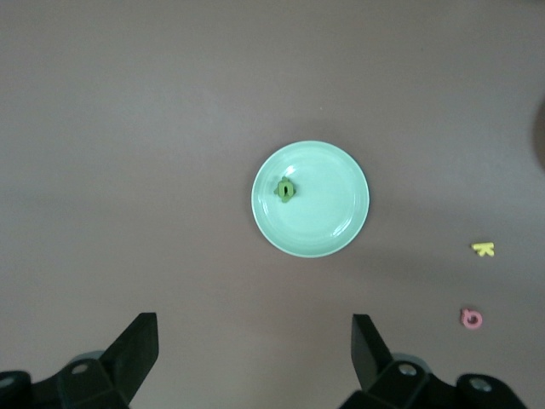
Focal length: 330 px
**Question:** need width of the green plate
(in centimetres) Reply in plain English.
**Answer:** My estimate is 20.0 centimeters.

**Question:** Depth to the green plate, please. (in centimetres) Reply in plain English.
**Answer:** About 59.1 centimeters.

